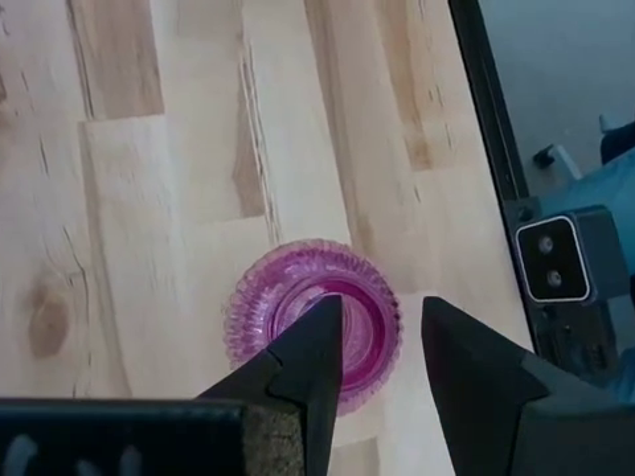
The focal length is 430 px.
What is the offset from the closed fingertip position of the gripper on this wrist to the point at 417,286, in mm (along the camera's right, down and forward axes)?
(39, 8, 134)

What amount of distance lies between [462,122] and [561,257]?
104 millimetres

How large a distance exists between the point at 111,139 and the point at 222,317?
0.111 meters

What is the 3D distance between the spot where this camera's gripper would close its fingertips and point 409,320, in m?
0.137

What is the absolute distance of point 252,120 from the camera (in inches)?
9.69

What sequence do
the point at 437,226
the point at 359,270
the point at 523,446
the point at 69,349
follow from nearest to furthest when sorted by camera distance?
the point at 523,446, the point at 359,270, the point at 69,349, the point at 437,226

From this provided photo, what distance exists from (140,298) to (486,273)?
0.629 ft

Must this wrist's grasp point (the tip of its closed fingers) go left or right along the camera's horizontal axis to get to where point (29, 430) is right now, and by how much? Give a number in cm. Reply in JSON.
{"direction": "left", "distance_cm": 4.1}

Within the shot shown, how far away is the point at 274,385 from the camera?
6.3cm

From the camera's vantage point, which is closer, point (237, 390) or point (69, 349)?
point (237, 390)

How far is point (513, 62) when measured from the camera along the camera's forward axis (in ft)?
4.159

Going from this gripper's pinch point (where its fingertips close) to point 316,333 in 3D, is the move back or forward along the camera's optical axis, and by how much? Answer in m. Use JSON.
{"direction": "back", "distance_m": 0.027}

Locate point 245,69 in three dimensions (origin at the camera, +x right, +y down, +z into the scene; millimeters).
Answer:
(-41, -97, 251)

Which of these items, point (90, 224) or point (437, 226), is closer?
point (90, 224)

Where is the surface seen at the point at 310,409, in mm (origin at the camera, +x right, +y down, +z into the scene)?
(-1, 25, 61)

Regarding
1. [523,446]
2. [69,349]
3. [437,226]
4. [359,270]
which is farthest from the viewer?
[437,226]

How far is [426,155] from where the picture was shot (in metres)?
0.257

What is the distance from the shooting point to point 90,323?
0.715 ft

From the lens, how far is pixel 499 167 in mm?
261

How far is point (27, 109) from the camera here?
0.231 meters

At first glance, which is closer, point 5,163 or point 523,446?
point 523,446

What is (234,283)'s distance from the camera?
23.0cm

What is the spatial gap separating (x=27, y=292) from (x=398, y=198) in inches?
7.79

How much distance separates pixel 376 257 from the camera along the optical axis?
24.2 centimetres

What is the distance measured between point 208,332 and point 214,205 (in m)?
0.067

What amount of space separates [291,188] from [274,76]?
0.068m

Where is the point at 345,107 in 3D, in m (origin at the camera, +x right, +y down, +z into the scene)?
(0.017, -0.078, 0.255)
